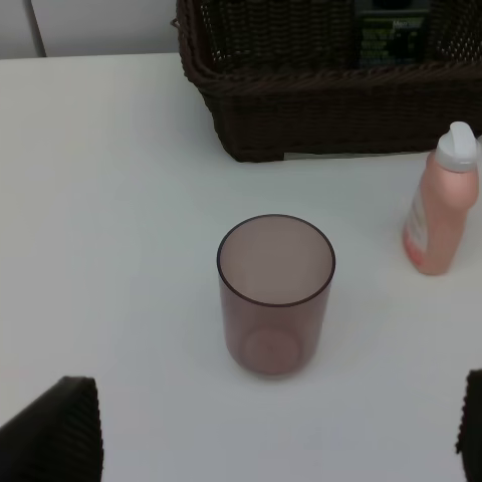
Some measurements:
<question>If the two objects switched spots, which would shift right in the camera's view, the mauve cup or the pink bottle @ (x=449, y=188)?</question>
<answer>the mauve cup</answer>
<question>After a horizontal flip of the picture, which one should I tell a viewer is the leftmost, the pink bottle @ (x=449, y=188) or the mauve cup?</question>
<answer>the pink bottle</answer>
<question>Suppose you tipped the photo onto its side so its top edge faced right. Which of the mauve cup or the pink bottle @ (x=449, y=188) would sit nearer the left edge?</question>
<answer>the mauve cup</answer>
